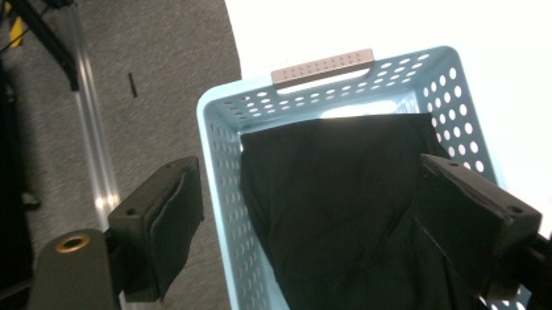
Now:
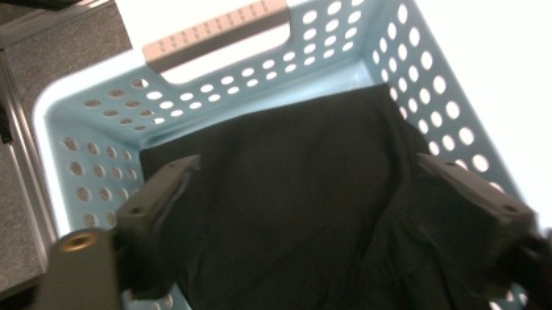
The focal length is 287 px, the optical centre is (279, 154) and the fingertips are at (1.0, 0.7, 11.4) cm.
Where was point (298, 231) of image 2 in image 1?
[347, 209]
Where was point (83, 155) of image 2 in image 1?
[216, 136]
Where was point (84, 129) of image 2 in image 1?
[217, 118]
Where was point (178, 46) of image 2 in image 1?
[296, 76]
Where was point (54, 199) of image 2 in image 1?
[208, 166]
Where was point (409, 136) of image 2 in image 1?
[437, 151]
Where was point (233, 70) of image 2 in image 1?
[321, 90]
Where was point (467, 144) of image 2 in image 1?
[473, 152]
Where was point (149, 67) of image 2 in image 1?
[273, 86]
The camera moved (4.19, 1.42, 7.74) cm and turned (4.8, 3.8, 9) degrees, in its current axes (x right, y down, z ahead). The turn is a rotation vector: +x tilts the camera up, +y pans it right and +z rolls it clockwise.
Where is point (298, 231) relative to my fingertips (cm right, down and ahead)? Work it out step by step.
In image 1: (347, 209)
Lens distortion: small
Without the rotation = (347, 209) rotated by (-4.8, -3.8, -9) degrees = (338, 223)
Disparity in x = 338 - 298 = 40 px
Pixels from centre = 338 - 279 = 59 px
Depth = (focal length · move right - pixels from centre · move ahead) / disparity = (287 · 4.19 - 59 · 7.74) / 40 = (1202.53 - 456.66) / 40 = 745.87 / 40 = 18.6 cm
Right of the camera = (x - centre x) · depth / focal length = (298 - 279) · 18.6 / 287 = 1.2 cm
Down from the camera = (y - centre y) · depth / focal length = (231 - 154) · 18.6 / 287 = 5.0 cm
From the fingertips = (right, down, depth) - fingertips = (1.2, 5.0, 18.6) - (1.0, 0.7, 11.4) = (0.2, 4.3, 7.2) cm
Would the fingertips close on that exact spot? no
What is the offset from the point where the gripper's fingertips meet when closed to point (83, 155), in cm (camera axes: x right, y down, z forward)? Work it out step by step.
In image 1: (216, 136)
Lens distortion: small
Without the rotation = (216, 136) rotated by (-4.8, -3.8, -9) degrees = (196, 172)
Disparity in x = 196 - 83 = 113 px
Pixels from centre = 196 - 279 = -83 px
Depth = (focal length · move right - pixels from centre · move ahead) / disparity = (287 · 4.19 - (-83) · 7.74) / 113 = (1202.53 - (-642.42)) / 113 = 1844.95 / 113 = 16.3 cm
Right of the camera = (x - centre x) · depth / focal length = (83 - 279) · 16.3 / 287 = -11.1 cm
Down from the camera = (y - centre y) · depth / focal length = (155 - 154) · 16.3 / 287 = 0.1 cm
From the fingertips = (right, down, depth) - fingertips = (-11.1, 0.1, 16.3) - (1.0, 0.7, 11.4) = (-12.1, -0.6, 4.9) cm
Would the fingertips close on that exact spot? no
